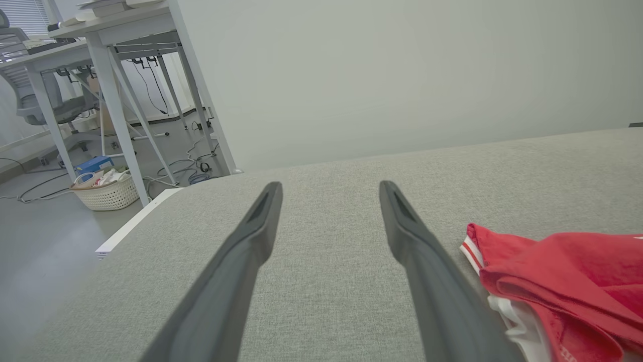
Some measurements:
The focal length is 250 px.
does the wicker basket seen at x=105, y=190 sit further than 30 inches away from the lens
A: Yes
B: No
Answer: A
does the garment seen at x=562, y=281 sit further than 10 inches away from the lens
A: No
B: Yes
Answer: A
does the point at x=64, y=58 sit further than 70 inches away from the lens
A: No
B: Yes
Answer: A
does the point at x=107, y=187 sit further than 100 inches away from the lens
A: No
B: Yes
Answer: A
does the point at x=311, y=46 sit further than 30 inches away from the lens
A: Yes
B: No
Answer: B
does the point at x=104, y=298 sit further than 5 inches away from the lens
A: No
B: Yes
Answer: B
